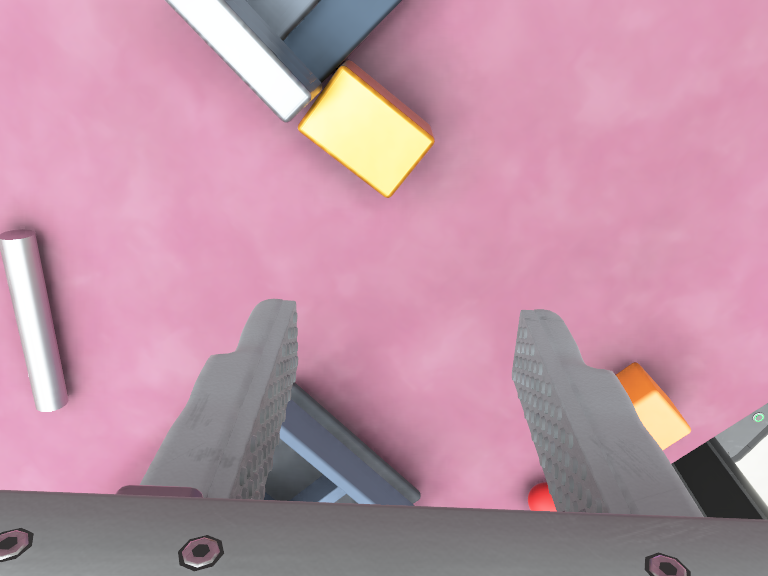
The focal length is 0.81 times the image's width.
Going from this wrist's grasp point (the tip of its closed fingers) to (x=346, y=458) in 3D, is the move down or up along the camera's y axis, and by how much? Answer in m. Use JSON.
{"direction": "down", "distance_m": 0.097}

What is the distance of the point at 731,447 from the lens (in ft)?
3.79

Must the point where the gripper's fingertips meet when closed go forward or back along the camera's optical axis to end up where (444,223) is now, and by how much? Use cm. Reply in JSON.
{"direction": "forward", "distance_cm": 21.4}

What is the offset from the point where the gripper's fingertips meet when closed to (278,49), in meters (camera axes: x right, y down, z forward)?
(-0.052, -0.118, 0.111)

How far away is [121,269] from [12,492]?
1.122 ft

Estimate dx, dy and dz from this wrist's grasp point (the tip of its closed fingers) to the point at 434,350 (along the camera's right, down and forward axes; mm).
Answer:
(28, 28, 249)

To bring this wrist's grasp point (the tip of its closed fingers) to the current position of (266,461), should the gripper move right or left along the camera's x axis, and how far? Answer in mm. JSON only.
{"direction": "left", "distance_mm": 29}

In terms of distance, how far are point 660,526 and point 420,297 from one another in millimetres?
325

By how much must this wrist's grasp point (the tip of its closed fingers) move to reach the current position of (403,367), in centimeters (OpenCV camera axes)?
(0.7, 4.0, 25.5)

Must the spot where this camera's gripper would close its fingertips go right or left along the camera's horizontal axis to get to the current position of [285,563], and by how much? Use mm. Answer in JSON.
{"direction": "left", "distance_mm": 16}

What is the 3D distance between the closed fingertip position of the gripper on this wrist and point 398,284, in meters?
0.23

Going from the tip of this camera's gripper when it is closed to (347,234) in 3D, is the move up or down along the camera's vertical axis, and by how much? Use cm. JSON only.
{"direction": "up", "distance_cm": 4.6}

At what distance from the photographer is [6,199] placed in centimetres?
37.5

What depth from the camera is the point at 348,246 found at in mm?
384

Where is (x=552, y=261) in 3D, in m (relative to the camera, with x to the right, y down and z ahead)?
(0.104, -0.016, 0.386)

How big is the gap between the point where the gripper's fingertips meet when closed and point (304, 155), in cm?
22.5

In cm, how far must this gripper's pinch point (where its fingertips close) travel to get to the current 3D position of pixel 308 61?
20.9

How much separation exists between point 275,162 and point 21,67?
14.7 centimetres

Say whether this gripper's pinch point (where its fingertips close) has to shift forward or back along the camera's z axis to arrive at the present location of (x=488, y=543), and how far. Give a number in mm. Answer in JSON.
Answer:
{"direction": "back", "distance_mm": 93}

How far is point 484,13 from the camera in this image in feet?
1.09
